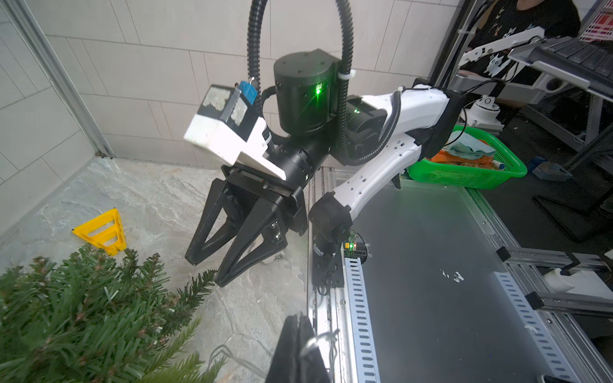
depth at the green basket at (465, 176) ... 0.687 metres
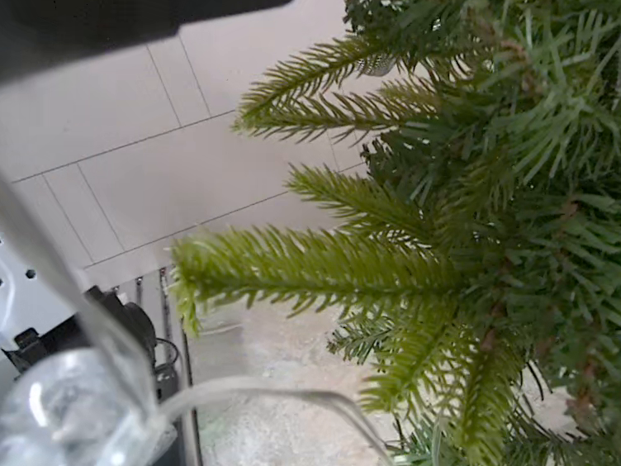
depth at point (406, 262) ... 0.157 metres
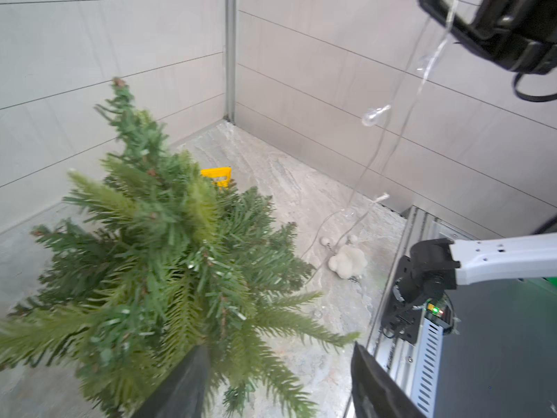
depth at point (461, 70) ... 0.518 metres
